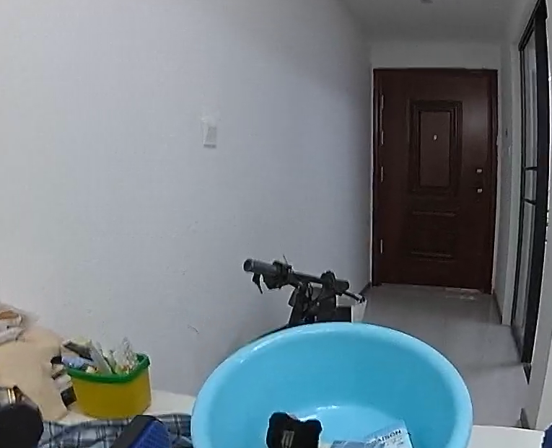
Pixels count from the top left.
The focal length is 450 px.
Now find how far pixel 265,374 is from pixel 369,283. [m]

3.87 metres

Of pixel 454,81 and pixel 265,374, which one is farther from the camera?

Pixel 454,81

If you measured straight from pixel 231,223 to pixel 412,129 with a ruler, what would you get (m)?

2.85 metres

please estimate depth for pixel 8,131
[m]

0.81 metres

